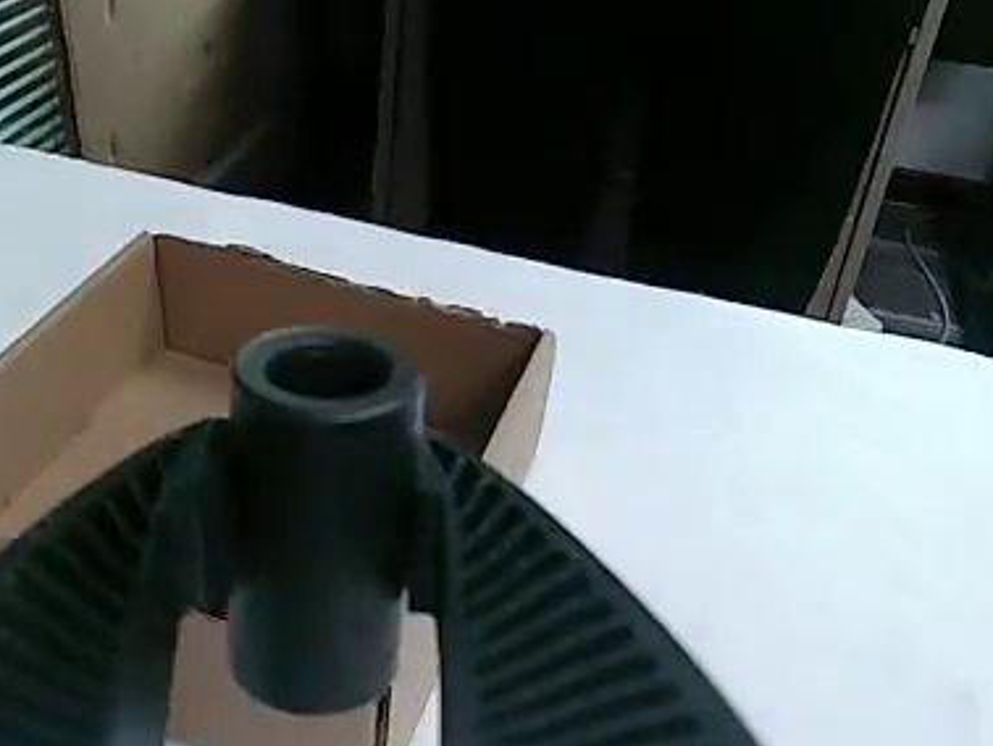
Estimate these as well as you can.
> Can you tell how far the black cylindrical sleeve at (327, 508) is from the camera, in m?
0.121 m
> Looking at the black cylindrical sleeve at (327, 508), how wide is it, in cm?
2.0 cm
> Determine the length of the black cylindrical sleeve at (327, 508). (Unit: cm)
4.3 cm
